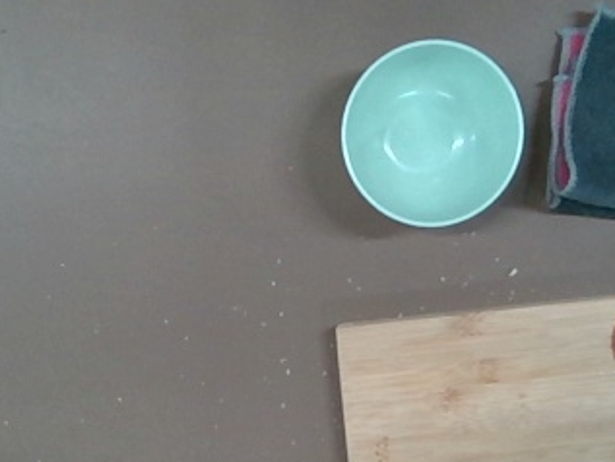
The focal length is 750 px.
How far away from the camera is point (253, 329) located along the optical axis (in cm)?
56.6

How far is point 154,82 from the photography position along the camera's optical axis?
0.56 metres

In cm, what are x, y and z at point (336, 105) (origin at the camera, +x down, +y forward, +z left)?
(-8.9, 55.8, -2.1)

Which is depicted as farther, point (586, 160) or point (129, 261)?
point (129, 261)

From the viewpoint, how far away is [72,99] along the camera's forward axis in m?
0.56

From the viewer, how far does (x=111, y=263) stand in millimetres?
563

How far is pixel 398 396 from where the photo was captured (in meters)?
0.55

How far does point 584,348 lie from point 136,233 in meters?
0.34

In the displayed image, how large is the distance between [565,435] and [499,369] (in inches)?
2.90

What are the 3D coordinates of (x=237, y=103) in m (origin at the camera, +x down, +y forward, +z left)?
(-0.091, 0.558, 0.051)

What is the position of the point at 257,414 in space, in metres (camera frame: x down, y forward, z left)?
(0.142, 0.569, 0.039)

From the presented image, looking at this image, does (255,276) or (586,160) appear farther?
(255,276)

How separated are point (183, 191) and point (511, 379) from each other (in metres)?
0.28

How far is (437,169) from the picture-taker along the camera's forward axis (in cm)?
54.1

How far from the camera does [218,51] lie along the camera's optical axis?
556mm

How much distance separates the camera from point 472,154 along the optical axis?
0.53 m

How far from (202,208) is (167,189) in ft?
0.10

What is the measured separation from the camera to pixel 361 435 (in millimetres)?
555

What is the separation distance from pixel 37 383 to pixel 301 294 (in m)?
0.21

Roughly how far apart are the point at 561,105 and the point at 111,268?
0.35m
